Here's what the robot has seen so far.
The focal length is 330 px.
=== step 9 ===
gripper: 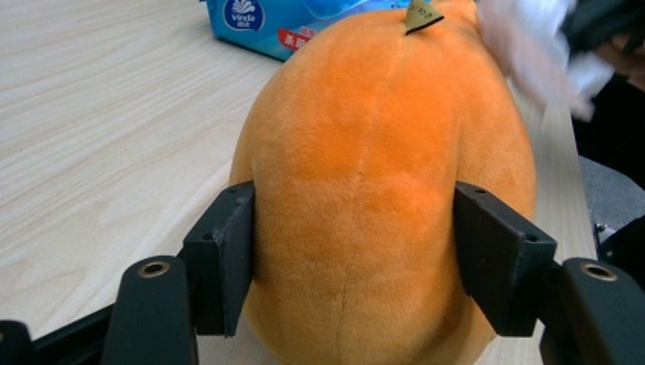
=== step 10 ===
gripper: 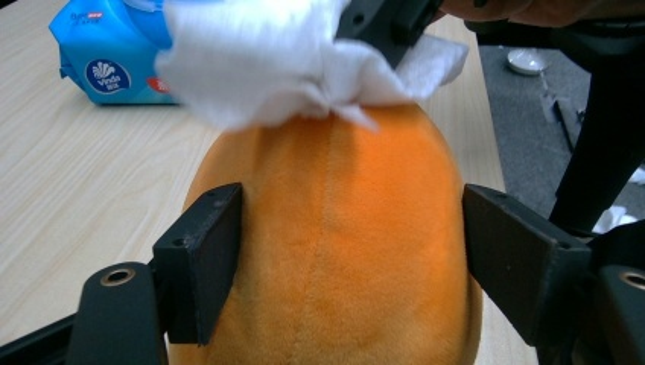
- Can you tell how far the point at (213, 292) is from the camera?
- 6.9cm
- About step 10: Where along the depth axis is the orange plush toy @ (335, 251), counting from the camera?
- 7.3cm
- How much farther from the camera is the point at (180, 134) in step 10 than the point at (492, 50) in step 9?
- 14.5cm
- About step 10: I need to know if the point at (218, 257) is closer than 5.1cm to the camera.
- Nope
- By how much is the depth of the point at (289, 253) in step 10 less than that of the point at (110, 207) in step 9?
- 8.6cm
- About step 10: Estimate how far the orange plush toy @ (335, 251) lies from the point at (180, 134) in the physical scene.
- 22.7cm
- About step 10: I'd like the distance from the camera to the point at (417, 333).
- 6.9cm
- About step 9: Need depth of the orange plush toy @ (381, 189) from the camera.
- 7.5cm
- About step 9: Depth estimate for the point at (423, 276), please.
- 7.6cm
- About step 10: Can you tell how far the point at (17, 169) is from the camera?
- 24.3cm
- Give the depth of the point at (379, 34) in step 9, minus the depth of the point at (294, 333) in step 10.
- 2.3cm
